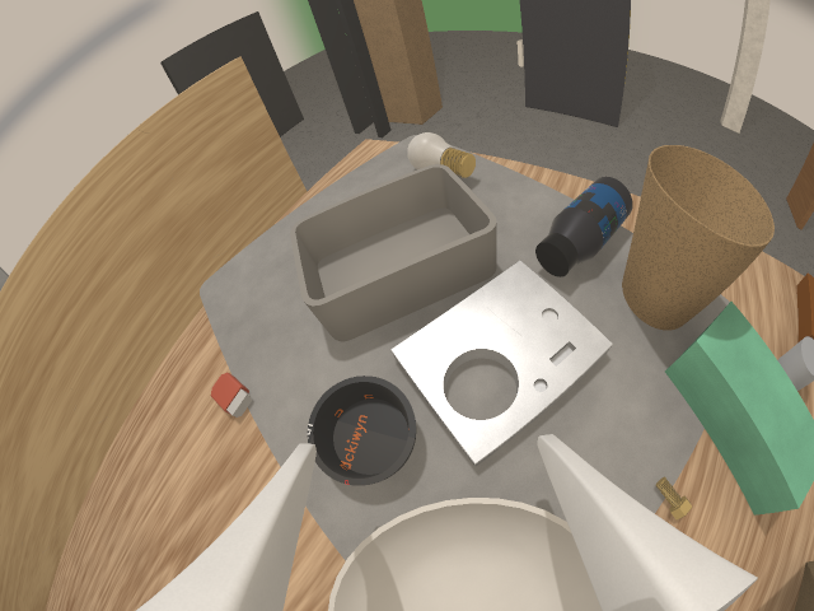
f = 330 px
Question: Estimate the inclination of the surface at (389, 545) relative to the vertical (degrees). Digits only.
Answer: 37

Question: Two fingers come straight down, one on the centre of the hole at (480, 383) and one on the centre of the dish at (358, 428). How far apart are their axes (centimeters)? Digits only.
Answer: 7.5

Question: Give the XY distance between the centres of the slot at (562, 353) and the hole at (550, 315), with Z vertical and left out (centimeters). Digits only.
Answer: 2.8

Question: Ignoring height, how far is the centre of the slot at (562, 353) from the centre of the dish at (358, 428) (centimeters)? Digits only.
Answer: 13.0

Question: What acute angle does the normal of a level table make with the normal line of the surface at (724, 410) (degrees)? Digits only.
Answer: 90

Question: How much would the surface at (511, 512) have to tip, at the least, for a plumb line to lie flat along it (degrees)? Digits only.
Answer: 31

